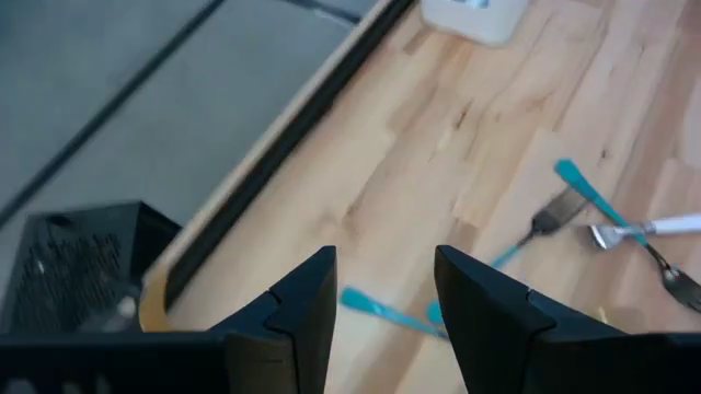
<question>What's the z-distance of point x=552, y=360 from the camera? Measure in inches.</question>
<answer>~2.1 in.</answer>
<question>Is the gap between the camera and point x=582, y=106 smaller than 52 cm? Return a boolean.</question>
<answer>True</answer>
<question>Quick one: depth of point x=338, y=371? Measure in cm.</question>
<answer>~32.0 cm.</answer>
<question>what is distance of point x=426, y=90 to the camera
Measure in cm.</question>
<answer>~43.8 cm.</answer>
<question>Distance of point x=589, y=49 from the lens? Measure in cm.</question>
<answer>~44.3 cm.</answer>
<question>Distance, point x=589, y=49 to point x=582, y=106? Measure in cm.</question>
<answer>~9.2 cm.</answer>
